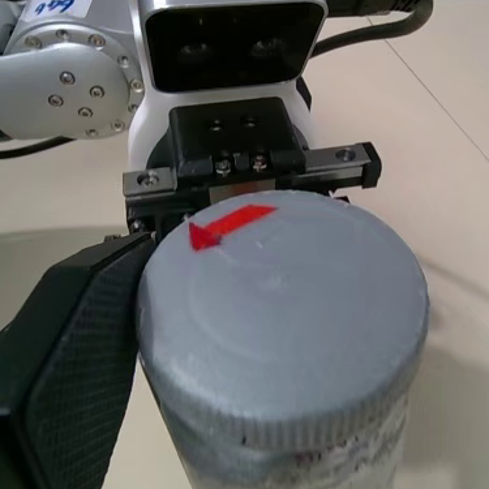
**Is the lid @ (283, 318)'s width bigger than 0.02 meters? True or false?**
true

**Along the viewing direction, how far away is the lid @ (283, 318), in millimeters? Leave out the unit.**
79

